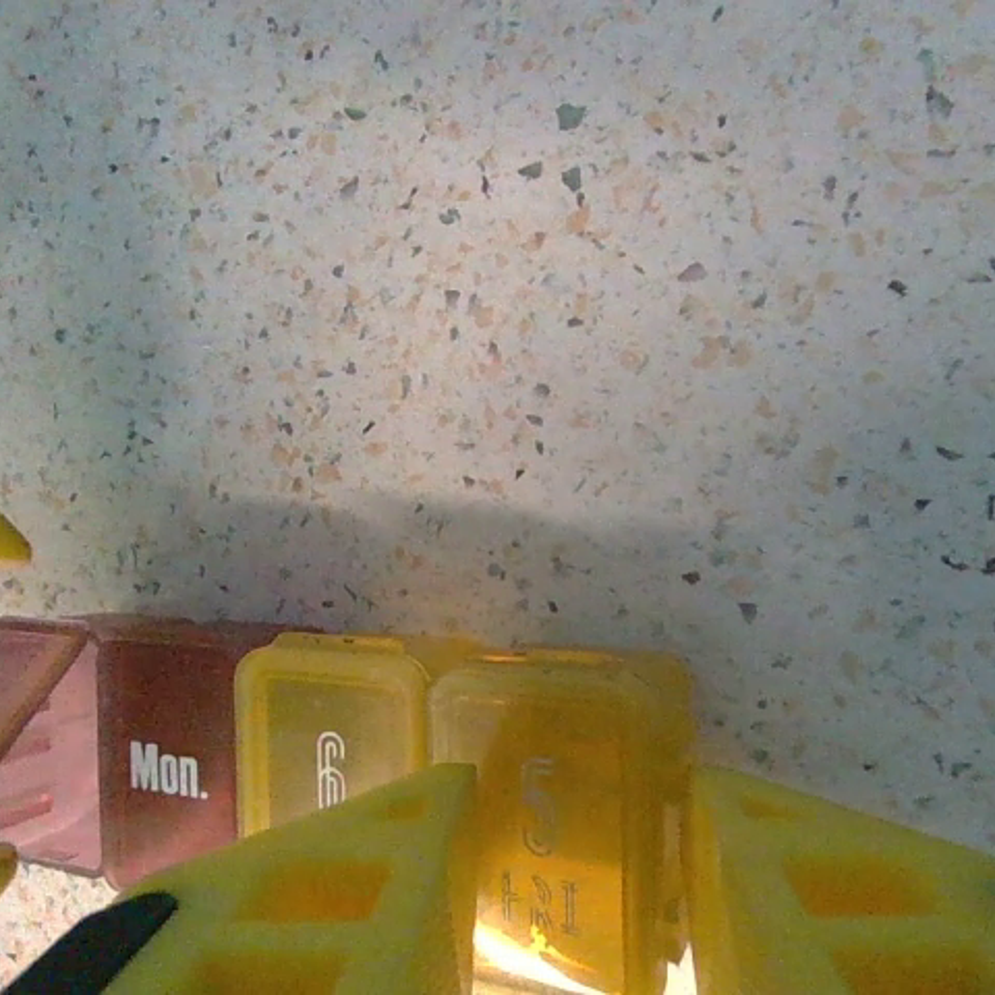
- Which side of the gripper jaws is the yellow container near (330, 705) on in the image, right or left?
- Left.
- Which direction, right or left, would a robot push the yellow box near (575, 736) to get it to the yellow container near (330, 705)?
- Left.
